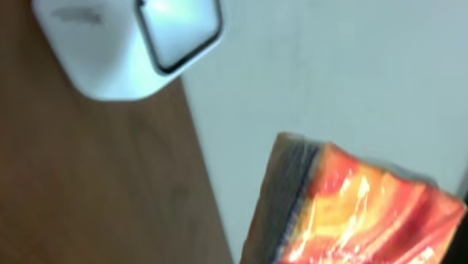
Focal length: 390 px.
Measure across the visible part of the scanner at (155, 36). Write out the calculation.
Real span ≈ 13.3 cm
Edges: (46, 36), (220, 36)
Span in the image = 220 − 46 = 174 px
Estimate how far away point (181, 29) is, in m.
0.298
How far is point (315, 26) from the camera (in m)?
0.378
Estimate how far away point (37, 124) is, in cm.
27.2
